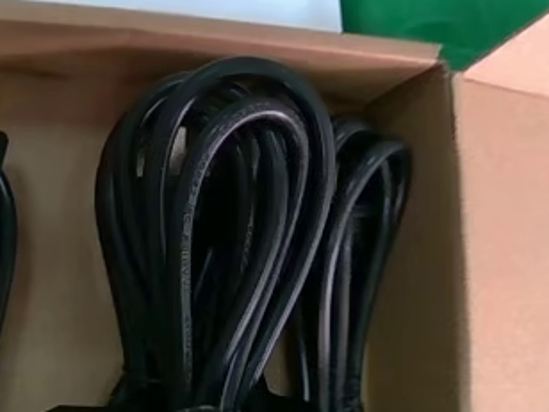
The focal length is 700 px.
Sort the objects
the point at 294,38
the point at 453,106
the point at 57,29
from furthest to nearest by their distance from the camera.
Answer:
1. the point at 453,106
2. the point at 294,38
3. the point at 57,29

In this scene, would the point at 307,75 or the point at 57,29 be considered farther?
the point at 307,75

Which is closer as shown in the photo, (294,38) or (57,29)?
(57,29)

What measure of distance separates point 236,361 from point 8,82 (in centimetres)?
13.9

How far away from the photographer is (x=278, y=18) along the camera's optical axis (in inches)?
10.73

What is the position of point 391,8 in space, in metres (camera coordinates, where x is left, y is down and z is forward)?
(-0.047, -0.081, 0.284)

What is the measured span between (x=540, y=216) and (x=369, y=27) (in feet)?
0.315

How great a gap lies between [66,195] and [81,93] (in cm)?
3.6

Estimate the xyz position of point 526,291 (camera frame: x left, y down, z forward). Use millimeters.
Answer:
(-83, 28, 244)

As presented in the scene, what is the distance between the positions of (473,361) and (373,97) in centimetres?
9.7

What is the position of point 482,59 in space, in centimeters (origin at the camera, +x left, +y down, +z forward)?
(-6.8, -4.9, 23.5)

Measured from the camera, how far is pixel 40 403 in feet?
0.730

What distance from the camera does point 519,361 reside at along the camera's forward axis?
240 mm

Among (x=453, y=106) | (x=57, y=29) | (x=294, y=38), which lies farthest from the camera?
(x=453, y=106)

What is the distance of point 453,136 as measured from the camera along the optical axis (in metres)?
0.236

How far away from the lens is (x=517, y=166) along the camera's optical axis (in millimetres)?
246

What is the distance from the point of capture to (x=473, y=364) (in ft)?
0.763

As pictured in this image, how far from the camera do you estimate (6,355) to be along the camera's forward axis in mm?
220

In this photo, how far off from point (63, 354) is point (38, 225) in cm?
4.3

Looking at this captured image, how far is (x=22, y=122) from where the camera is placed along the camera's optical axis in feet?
0.748

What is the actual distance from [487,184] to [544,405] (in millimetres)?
74

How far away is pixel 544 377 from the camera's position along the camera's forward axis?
9.61 inches
